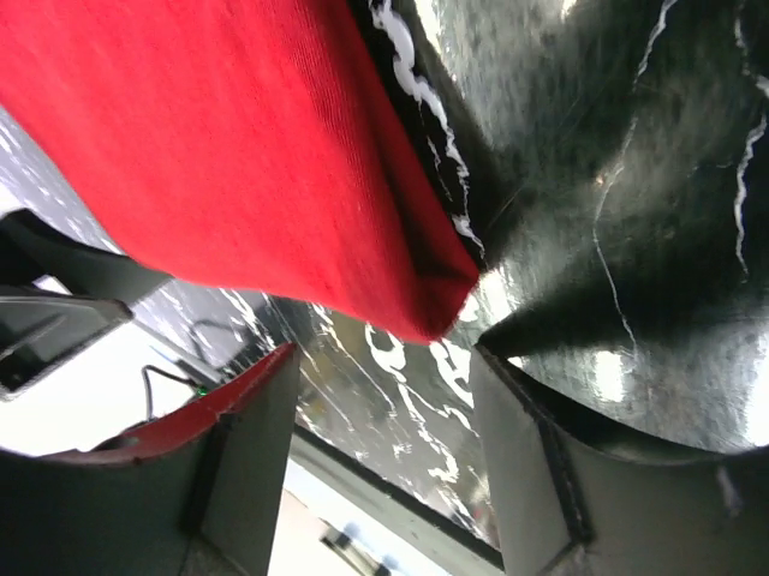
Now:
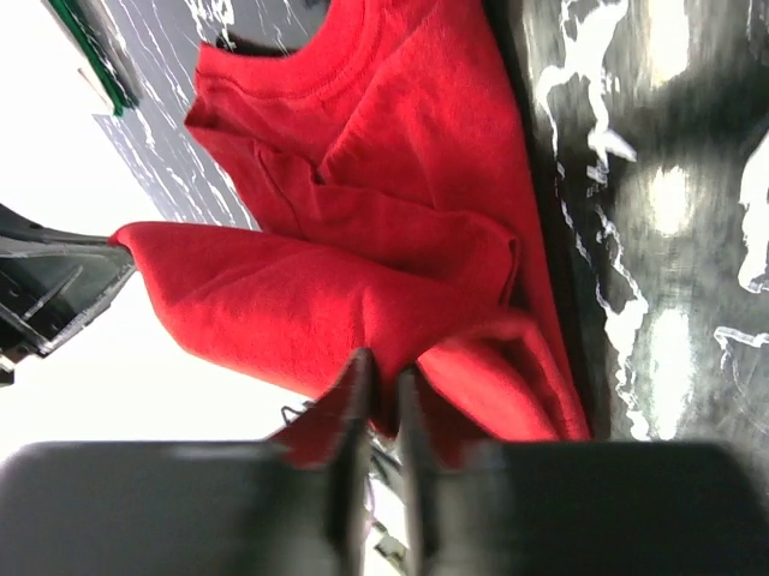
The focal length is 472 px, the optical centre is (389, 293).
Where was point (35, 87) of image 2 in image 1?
out of view
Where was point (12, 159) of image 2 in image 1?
out of view
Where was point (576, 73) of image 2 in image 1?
out of view
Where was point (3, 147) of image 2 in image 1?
out of view
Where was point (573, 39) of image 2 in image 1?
out of view
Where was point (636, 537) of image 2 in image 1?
on the gripper
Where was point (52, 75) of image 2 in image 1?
out of view
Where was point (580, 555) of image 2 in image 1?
on the gripper
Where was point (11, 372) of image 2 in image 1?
out of view
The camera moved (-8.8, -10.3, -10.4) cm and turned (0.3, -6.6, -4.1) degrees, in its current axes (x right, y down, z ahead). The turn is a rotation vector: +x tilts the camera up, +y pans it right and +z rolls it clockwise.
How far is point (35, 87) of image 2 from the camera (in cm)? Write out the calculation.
Match in image 1: out of view, so can't triangulate
Depth by eye: about 56.8 cm
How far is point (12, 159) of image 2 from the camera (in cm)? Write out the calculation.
Match in image 1: out of view, so can't triangulate
Depth by eye: about 64.0 cm
